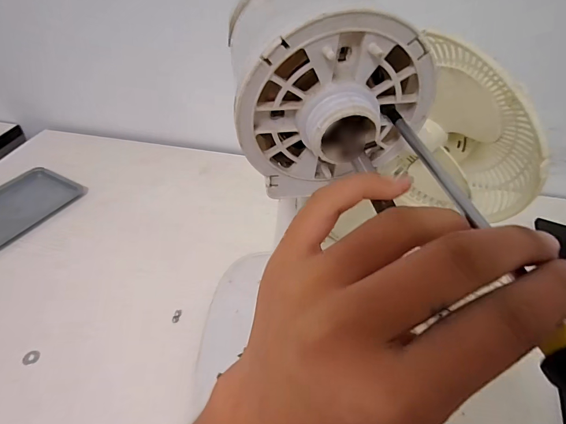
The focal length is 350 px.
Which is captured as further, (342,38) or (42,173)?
(42,173)

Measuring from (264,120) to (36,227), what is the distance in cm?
49.1

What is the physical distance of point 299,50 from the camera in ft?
0.49

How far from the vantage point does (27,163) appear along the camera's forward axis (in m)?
0.60

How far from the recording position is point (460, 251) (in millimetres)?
100

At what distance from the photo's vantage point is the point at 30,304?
0.43 m

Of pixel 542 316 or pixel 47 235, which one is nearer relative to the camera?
pixel 542 316

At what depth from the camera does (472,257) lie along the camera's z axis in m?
0.10

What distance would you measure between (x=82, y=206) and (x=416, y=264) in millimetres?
566

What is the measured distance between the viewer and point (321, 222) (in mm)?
129

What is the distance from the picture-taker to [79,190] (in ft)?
1.86

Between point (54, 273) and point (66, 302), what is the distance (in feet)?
0.16

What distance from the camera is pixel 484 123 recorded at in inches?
12.27

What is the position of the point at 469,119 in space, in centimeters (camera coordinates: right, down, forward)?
(17.1, -8.6, 32.4)

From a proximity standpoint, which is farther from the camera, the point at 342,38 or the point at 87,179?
the point at 87,179

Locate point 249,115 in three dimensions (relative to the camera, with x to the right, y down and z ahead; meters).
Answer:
(-0.017, -0.048, 0.169)

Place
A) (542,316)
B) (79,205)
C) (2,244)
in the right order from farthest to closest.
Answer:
(79,205), (2,244), (542,316)

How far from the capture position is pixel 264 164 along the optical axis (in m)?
0.20

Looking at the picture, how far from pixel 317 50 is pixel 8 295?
0.50 metres

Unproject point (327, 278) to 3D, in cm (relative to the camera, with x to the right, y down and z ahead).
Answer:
(1.4, 2.1, 11.2)

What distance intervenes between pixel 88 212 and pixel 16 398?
10.27 inches

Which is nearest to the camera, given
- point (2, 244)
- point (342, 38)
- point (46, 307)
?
point (342, 38)

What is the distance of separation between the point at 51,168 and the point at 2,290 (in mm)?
248
